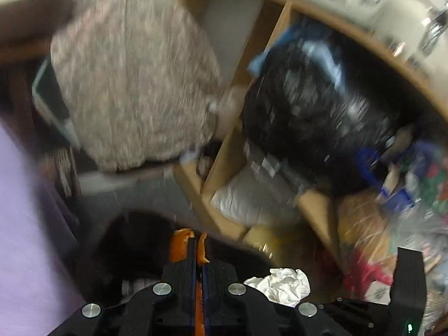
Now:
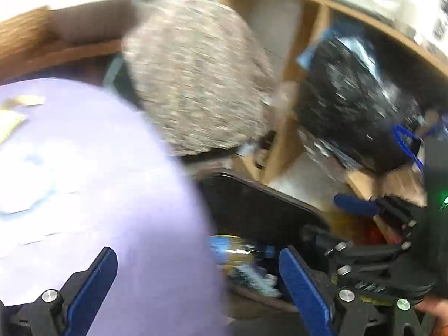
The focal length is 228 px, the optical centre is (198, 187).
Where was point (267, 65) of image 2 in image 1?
[215, 68]
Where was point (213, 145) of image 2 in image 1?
[148, 158]
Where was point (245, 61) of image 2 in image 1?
[189, 64]
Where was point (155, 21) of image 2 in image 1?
[88, 17]
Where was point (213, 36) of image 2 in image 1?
[154, 35]
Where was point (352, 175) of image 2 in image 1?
[304, 197]
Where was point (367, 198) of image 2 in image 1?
[320, 223]
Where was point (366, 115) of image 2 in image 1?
[324, 134]
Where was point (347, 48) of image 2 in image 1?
[309, 56]
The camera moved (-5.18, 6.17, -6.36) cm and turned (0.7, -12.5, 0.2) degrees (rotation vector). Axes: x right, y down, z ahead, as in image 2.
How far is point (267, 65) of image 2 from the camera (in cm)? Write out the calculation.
In image 1: (215, 68)
Lens distortion: too large to triangulate
Depth by eye ~ 79.7 cm
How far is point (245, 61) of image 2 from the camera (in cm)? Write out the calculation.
In image 1: (189, 64)
Lens distortion: too large to triangulate
Depth by eye ~ 68.4 cm
